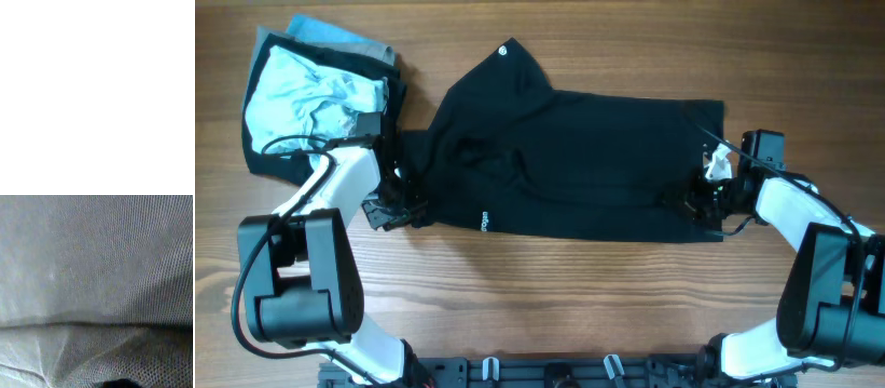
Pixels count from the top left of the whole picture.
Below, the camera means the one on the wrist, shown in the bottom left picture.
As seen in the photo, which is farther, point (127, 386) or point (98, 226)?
point (98, 226)

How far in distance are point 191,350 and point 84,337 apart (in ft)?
0.184

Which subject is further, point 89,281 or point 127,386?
point 89,281

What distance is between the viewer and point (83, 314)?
0.422 feet

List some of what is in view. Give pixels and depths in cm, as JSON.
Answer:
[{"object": "shirt fabric", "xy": [189, 268], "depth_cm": 7.9}]

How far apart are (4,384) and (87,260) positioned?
0.170 metres

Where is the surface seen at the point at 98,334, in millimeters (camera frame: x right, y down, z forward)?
(1, 19, 118)

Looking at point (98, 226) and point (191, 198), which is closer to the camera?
point (191, 198)

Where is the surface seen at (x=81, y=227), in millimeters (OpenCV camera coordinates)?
(-6, -26, 108)

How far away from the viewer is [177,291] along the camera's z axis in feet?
0.278

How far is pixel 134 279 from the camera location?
9.7 centimetres

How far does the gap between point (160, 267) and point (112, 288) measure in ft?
0.086

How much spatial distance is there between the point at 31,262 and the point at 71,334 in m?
0.045

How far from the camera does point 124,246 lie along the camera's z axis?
97 millimetres

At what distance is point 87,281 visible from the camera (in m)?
0.118

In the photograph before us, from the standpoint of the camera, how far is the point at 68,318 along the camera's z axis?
5.47 inches

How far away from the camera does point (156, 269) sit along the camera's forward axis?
0.088 m

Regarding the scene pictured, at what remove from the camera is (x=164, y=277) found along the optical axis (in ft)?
0.284
